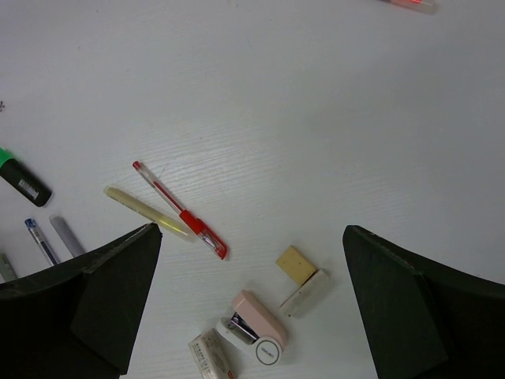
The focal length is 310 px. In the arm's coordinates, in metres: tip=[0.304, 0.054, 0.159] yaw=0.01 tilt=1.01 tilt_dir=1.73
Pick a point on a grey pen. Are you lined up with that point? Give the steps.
Grey pen: pixel (58, 223)
Going straight down, the gripper lands at: (291, 231)
Gap right in the image ≈ -0.272 m
Gap up in the image ≈ 0.010 m
Image right, in the arm's axes = (cos(yaw), sin(yaw)) = (cos(0.01), sin(0.01)) = (1.000, 0.010)
Image up, in the arm's axes = (-sin(yaw), cos(yaw)) = (-0.010, 1.000)
Move = gap right × image right + gap up × image up = -0.272 × (1.000, 0.010) + 0.010 × (-0.010, 1.000) = (-0.272, 0.007) m
Target = tip + move = (0.304, 0.054) + (-0.272, 0.007) = (0.032, 0.061) m
Length of the move = √((-0.272)² + 0.007²) = 0.272 m
Lined up (within 0.02 m)? 0.272 ≥ 0.02, so no
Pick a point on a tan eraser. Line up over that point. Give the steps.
Tan eraser: pixel (293, 264)
Going straight down, the gripper lands at: (291, 231)
Gap right in the image ≈ 0.003 m
Gap up in the image ≈ -0.030 m
Image right, in the arm's axes = (cos(yaw), sin(yaw)) = (cos(0.01), sin(0.01)) = (1.000, 0.010)
Image up, in the arm's axes = (-sin(yaw), cos(yaw)) = (-0.010, 1.000)
Move = gap right × image right + gap up × image up = 0.003 × (1.000, 0.010) + (-0.030) × (-0.010, 1.000) = (0.003, -0.030) m
Target = tip + move = (0.304, 0.054) + (0.003, -0.030) = (0.307, 0.024) m
Length of the move = √(0.003² + (-0.030)²) = 0.030 m
Lined up to begin with (within 0.02 m)? 0.030 ≥ 0.02, so no
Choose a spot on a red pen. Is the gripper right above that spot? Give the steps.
Red pen: pixel (197, 225)
Going straight down, the gripper lands at: (291, 231)
Gap right in the image ≈ -0.095 m
Gap up in the image ≈ 0.006 m
Image right, in the arm's axes = (cos(yaw), sin(yaw)) = (cos(0.01), sin(0.01)) = (1.000, 0.010)
Image up, in the arm's axes = (-sin(yaw), cos(yaw)) = (-0.010, 1.000)
Move = gap right × image right + gap up × image up = -0.095 × (1.000, 0.010) + 0.006 × (-0.010, 1.000) = (-0.095, 0.005) m
Target = tip + move = (0.304, 0.054) + (-0.095, 0.005) = (0.209, 0.059) m
Length of the move = √((-0.095)² + 0.005²) = 0.095 m
Lined up (within 0.02 m)? 0.095 ≥ 0.02, so no
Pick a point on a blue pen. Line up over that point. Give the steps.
Blue pen: pixel (30, 223)
Going straight down, the gripper lands at: (291, 231)
Gap right in the image ≈ -0.316 m
Gap up in the image ≈ 0.010 m
Image right, in the arm's axes = (cos(yaw), sin(yaw)) = (cos(0.01), sin(0.01)) = (1.000, 0.010)
Image up, in the arm's axes = (-sin(yaw), cos(yaw)) = (-0.010, 1.000)
Move = gap right × image right + gap up × image up = -0.316 × (1.000, 0.010) + 0.010 × (-0.010, 1.000) = (-0.316, 0.007) m
Target = tip + move = (0.304, 0.054) + (-0.316, 0.007) = (-0.012, 0.061) m
Length of the move = √((-0.316)² + 0.007²) = 0.316 m
Lined up to begin with (within 0.02 m)? 0.316 ≥ 0.02, so no
